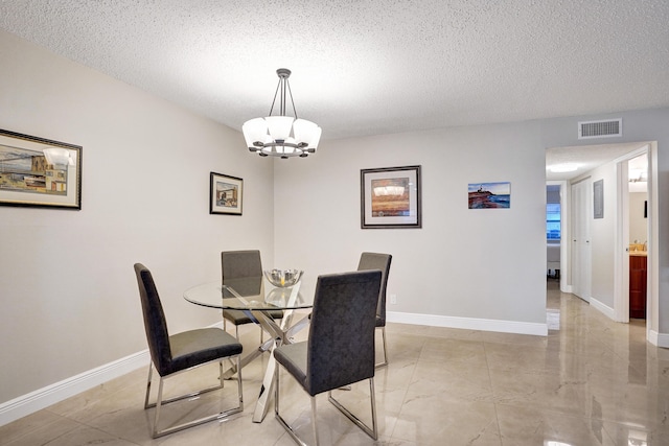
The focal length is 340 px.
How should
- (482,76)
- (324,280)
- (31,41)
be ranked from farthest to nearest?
(482,76) > (31,41) > (324,280)

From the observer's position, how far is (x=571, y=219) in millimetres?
5832

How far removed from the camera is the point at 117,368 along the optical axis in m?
2.69

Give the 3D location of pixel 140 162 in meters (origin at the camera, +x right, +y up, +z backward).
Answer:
(-1.68, 0.52, -2.92)

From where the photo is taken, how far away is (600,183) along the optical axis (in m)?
4.79

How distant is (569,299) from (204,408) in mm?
5646

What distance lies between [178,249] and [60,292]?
104 cm

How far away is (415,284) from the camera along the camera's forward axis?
13.7ft

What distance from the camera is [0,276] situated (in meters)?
2.03

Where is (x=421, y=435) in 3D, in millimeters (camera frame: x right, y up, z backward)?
(499, -1212, -1928)

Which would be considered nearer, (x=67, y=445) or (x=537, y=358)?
(x=67, y=445)

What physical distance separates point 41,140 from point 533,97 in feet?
12.8

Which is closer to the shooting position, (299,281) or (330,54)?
(330,54)

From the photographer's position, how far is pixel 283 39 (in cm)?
213

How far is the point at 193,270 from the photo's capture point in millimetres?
3441

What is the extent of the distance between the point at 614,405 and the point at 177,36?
145 inches

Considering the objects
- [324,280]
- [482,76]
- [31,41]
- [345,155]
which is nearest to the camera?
[324,280]

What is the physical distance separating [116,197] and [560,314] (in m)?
5.28

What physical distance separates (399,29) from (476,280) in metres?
2.94

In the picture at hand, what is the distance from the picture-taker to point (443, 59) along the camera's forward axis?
7.87ft

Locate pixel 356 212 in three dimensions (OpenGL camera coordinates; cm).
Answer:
(30, 14, -445)

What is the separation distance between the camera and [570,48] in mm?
2232
